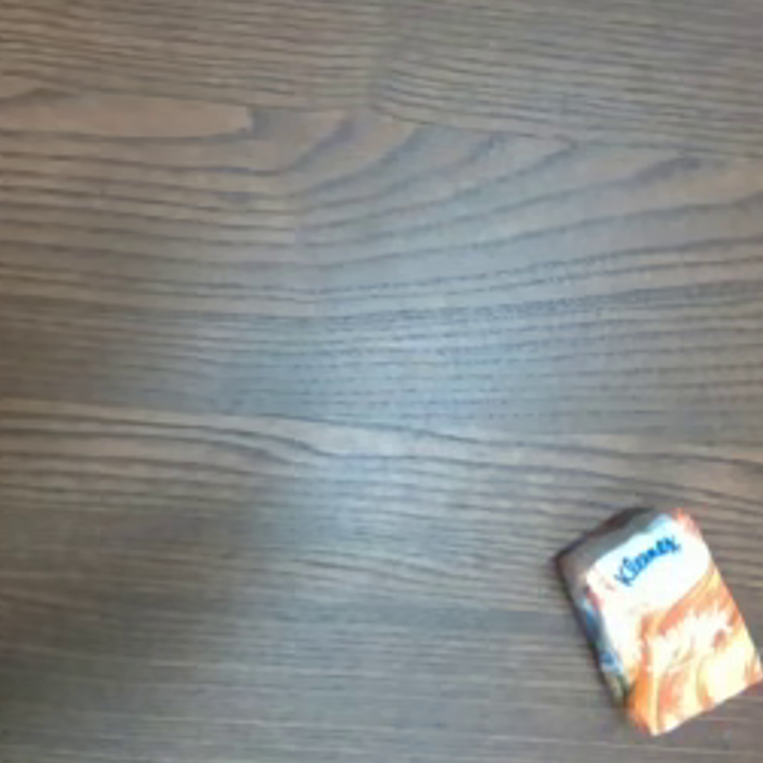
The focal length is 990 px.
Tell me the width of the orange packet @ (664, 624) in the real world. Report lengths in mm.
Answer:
53 mm
